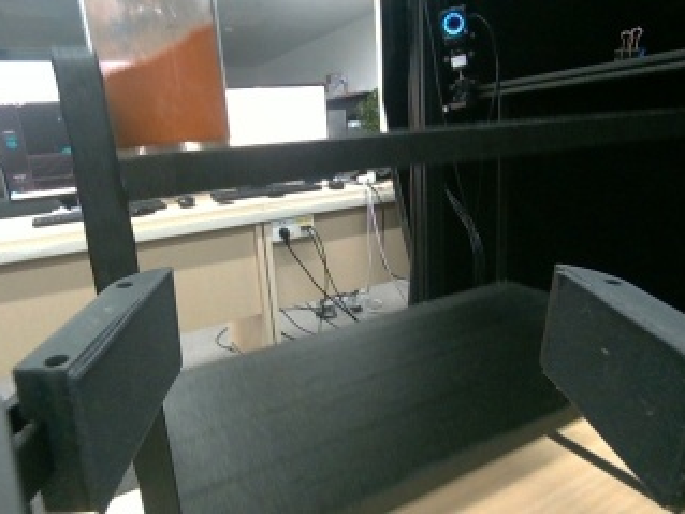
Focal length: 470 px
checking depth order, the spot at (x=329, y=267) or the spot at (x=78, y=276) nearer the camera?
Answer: The spot at (x=78, y=276)
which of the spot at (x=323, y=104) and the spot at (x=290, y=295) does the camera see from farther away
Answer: The spot at (x=323, y=104)
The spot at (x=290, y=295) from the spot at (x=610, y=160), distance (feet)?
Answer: 3 ft
